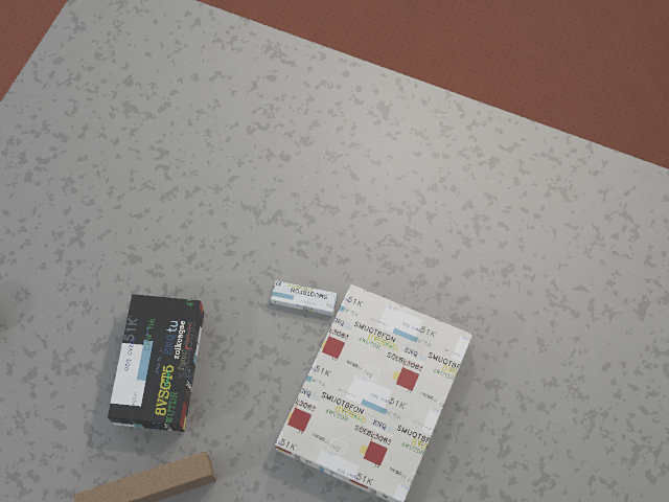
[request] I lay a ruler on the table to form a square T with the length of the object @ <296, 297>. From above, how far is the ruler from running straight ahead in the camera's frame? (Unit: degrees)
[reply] 13
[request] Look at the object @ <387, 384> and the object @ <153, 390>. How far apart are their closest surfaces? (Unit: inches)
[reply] 3.7
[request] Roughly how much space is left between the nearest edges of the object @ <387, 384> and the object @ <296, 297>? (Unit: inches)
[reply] 0.3
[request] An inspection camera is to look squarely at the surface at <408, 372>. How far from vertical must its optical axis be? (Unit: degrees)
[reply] 0
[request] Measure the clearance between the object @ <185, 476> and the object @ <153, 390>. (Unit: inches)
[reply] 1.3
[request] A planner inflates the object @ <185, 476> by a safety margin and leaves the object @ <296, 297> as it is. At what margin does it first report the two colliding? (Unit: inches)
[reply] 6.8
